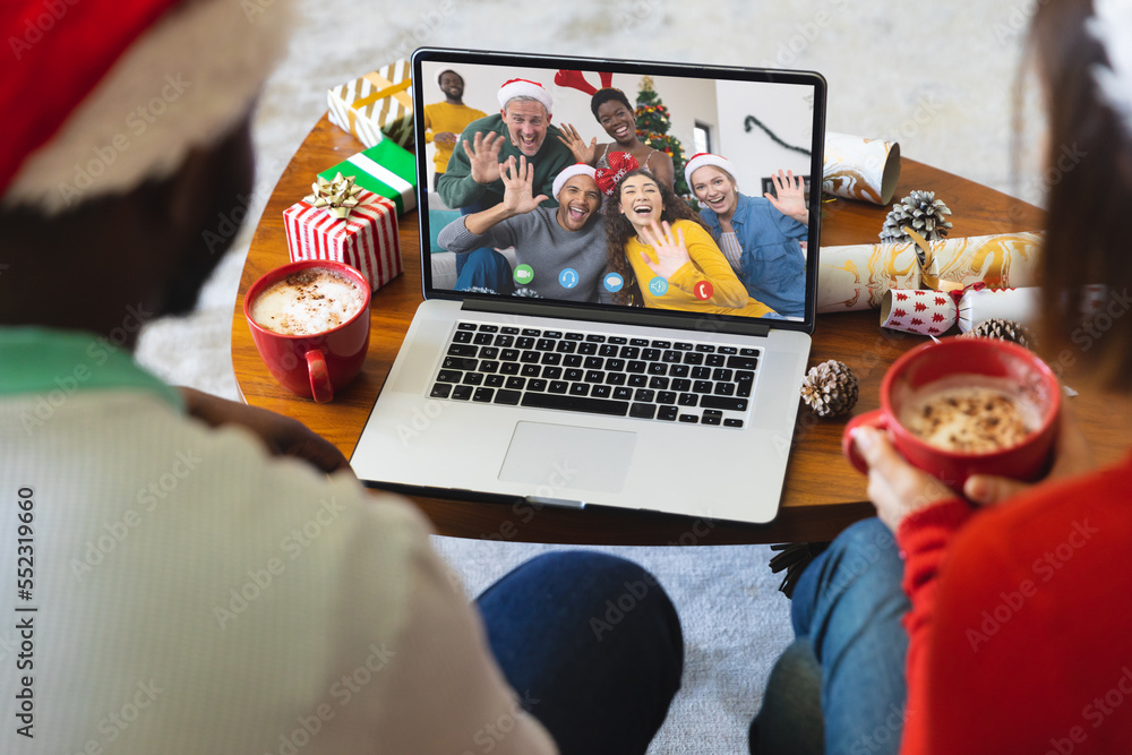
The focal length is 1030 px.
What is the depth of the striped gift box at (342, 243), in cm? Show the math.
Edge pixels: (287, 240), (399, 240)
Real size ≈ 13.6 cm
Size in the image = 399 - 287 = 112 px
Distance from the camera = focal length × real size / size in the image = 1030 × 13.6 / 112 = 125.1 cm
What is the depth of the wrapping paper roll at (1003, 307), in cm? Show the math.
Edge pixels: (958, 310), (1039, 306)
Real size ≈ 9.0 cm
Size in the image = √((1039 - 958)² + (310 - 306)²) = 81 px
Distance from the camera = focal length × real size / size in the image = 1030 × 9.0 / 81 = 114.4 cm
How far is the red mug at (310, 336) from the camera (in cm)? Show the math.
Edge pixels: (318, 259), (318, 402)
Real size ≈ 15.2 cm
Size in the image = 402 - 259 = 143 px
Distance from the camera = focal length × real size / size in the image = 1030 × 15.2 / 143 = 109.5 cm
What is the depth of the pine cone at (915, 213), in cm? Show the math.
Edge pixels: (883, 225), (952, 225)
Real size ≈ 8.6 cm
Size in the image = 952 - 883 = 69 px
Distance from the camera = focal length × real size / size in the image = 1030 × 8.6 / 69 = 128.4 cm
